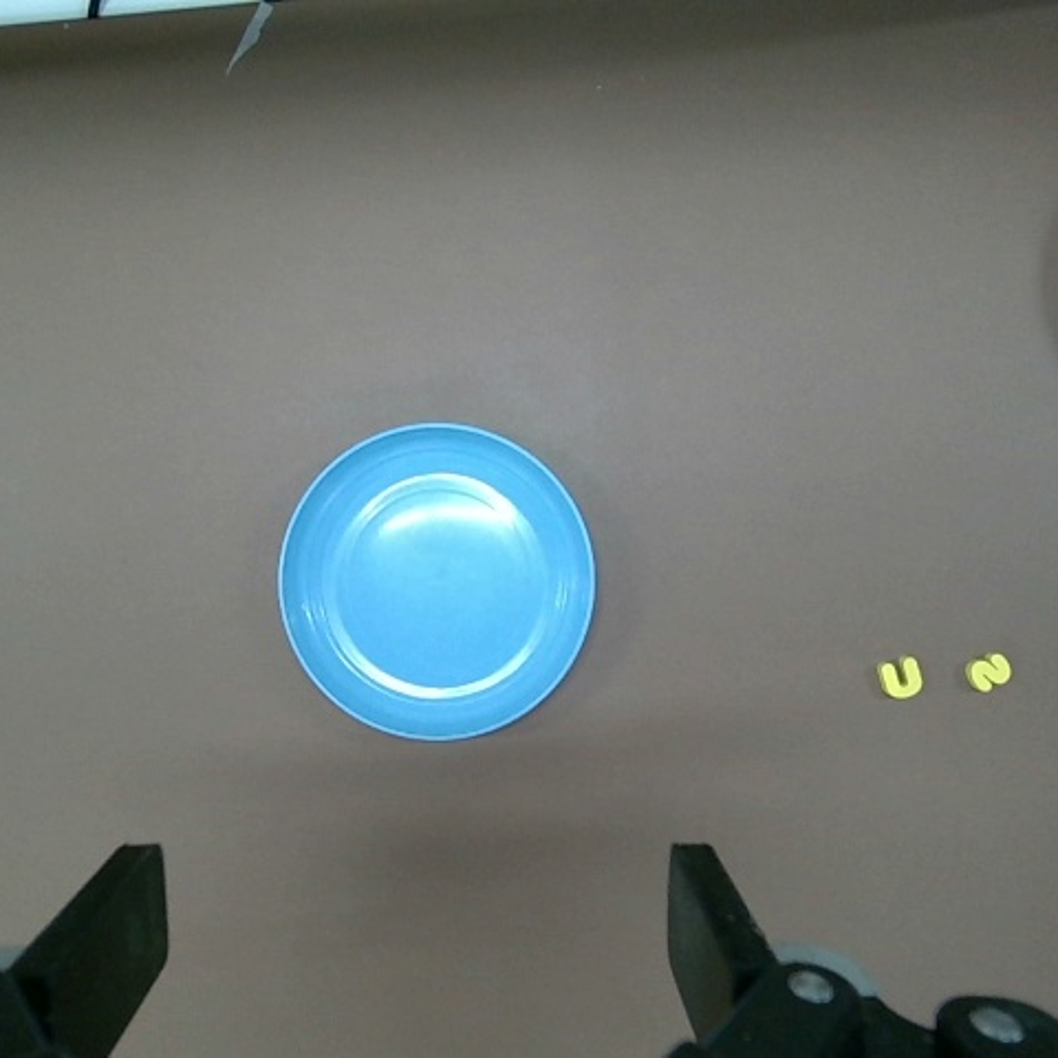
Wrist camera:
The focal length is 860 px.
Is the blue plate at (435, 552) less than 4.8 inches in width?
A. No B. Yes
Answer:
A. No
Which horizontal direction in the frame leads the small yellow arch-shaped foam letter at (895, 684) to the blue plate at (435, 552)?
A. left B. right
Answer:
A. left
